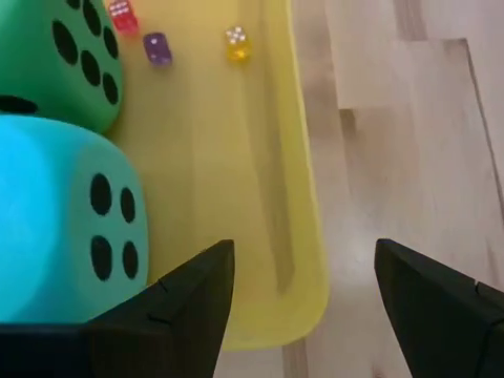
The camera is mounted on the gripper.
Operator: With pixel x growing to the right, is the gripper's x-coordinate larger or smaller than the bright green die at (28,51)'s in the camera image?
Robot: Larger
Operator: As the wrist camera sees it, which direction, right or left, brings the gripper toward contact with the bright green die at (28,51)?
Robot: Left
